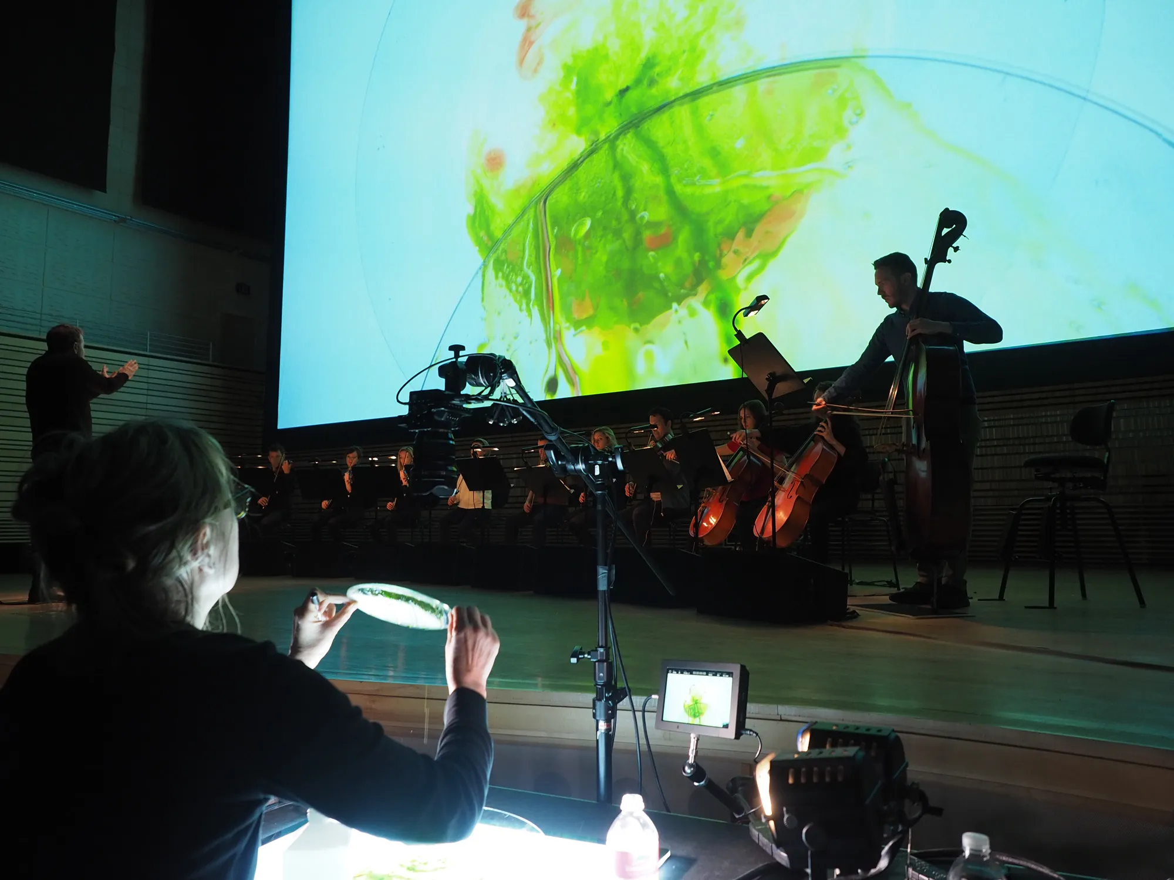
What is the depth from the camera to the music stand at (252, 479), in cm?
768.4
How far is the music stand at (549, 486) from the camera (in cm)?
587.5
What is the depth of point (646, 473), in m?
4.656
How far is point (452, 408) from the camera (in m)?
1.646
